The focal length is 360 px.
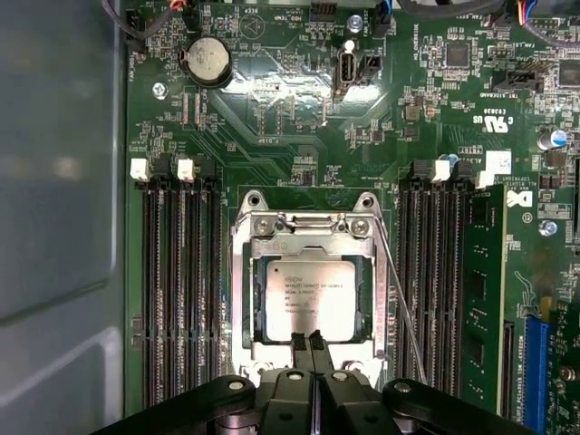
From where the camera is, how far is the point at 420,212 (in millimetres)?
174

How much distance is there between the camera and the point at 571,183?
18.0 centimetres

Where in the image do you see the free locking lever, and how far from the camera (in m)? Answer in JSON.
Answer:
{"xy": [407, 316], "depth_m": 0.177}

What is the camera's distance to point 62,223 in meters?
0.128

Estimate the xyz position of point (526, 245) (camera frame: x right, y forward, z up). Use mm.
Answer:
(120, 180, -10)

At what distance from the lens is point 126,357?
17.4cm

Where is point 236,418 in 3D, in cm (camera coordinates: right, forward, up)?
(-1.4, 10.0, -5.4)

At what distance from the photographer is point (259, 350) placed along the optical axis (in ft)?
0.556

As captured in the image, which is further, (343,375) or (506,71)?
(506,71)

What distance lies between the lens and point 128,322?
17.4cm

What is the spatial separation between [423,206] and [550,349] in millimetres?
90

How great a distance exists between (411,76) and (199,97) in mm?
105

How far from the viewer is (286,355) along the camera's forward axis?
0.169m

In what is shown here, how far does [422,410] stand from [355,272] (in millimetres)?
79

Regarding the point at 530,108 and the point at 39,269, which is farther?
the point at 530,108

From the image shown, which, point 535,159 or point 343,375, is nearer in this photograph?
point 343,375

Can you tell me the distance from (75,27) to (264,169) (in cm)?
9.3

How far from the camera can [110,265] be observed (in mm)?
164
